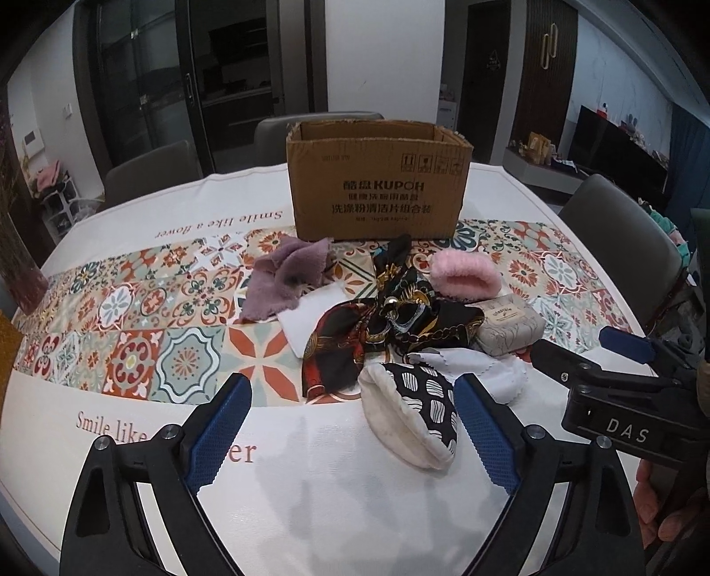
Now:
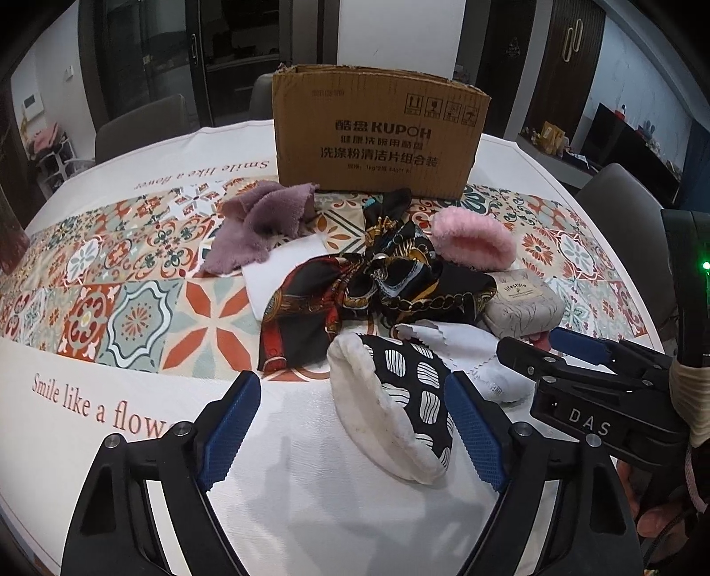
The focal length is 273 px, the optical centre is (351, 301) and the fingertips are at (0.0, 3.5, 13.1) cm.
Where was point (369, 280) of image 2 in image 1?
[384, 320]
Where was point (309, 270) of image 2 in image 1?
[336, 315]
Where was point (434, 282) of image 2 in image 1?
[434, 318]
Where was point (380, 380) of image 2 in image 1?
[400, 394]
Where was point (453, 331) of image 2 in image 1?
[452, 354]
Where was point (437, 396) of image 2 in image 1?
[442, 403]
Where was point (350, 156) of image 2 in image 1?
[357, 210]
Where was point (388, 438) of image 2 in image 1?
[408, 438]
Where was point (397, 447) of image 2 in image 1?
[416, 442]
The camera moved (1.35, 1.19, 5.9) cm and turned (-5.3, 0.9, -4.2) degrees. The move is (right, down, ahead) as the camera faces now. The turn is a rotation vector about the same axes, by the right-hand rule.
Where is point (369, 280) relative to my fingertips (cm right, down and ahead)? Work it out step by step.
Match in image 1: (384, 320)
Lens distortion: small
Without the rotation = (384, 320) rotated by (5.3, -0.9, 4.2) degrees = (379, 297)
Shift in y = 297 − 280 = 17 px
Pixels from centre = 297 − 301 = -4 px
Depth = (focal length × move down − pixels from centre × move ahead) ÷ shift = (273 × 1.19 − (-4) × 5.9) ÷ 17 = (324.87 − (-23.6)) ÷ 17 = 348.47 ÷ 17 = 20.5 cm
Right of the camera = (x − centre x) × depth ÷ focal length = (369 − 351) × 20.5 ÷ 273 = 1.4 cm
Down from the camera = (y − centre y) × depth ÷ focal length = (280 − 301) × 20.5 ÷ 273 = -1.6 cm
Offset = (right, down, depth) − fingertips = (1.4, -1.6, 20.5) − (0.0, 3.5, 13.1) = (1.4, -5.1, 7.4) cm
Is that point where the fingertips would close? no
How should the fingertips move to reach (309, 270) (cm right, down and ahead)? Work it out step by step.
Match in image 1: (336, 315)
Lens distortion: small
Without the rotation = (336, 315) rotated by (5.3, -0.9, 4.2) degrees = (332, 288)
Shift in x = 332 − 309 = 23 px
Pixels from centre = 332 − 351 = -19 px
Depth = (focal length × move right − pixels from centre × move ahead) ÷ shift = (273 × 1.35 − (-19) × 5.9) ÷ 23 = (368.55 − (-112.1)) ÷ 23 = 480.65 ÷ 23 = 20.9 cm
Right of the camera = (x − centre x) × depth ÷ focal length = (309 − 351) × 20.9 ÷ 273 = -3.2 cm
Down from the camera = (y − centre y) × depth ÷ focal length = (270 − 301) × 20.9 ÷ 273 = -2.4 cm
Offset = (right, down, depth) − fingertips = (-3.2, -2.4, 20.9) − (0.0, 3.5, 13.1) = (-3.2, -5.9, 7.8) cm
Is that point where the fingertips would close? no
